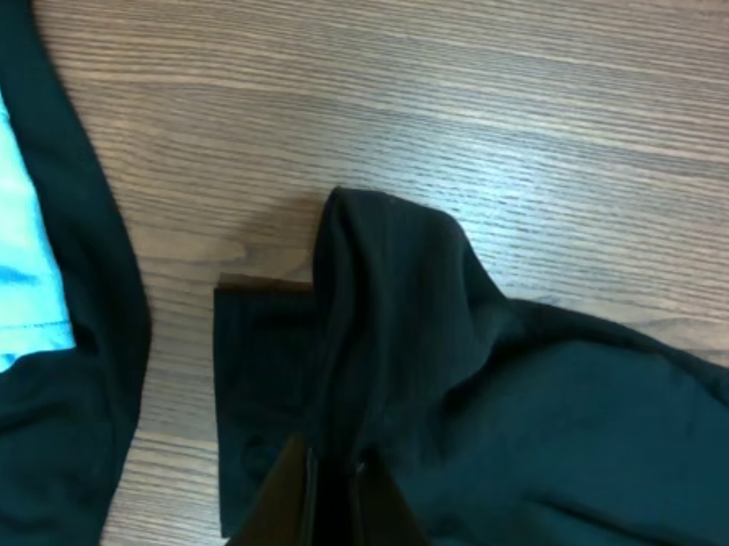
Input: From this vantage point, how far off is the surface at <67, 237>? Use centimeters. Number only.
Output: 28.4
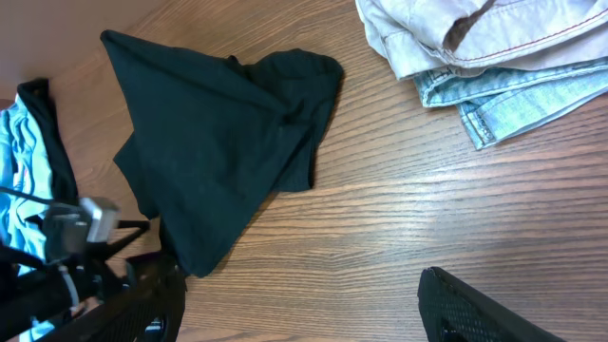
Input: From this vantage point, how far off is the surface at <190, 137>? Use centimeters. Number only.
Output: 42.3
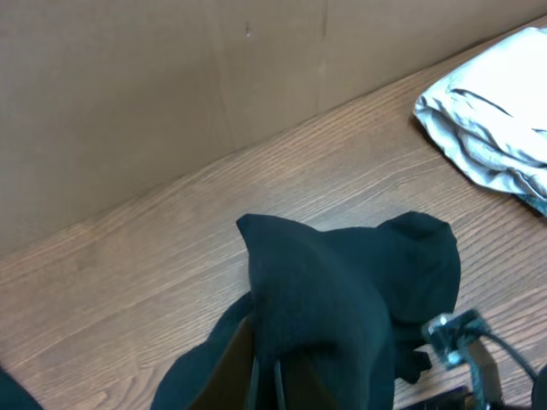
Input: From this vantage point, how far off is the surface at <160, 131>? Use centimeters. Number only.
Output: 47.8
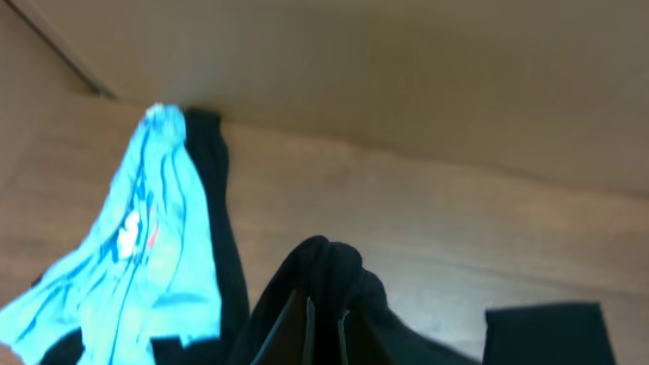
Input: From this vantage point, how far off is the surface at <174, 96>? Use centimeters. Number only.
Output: 61.2
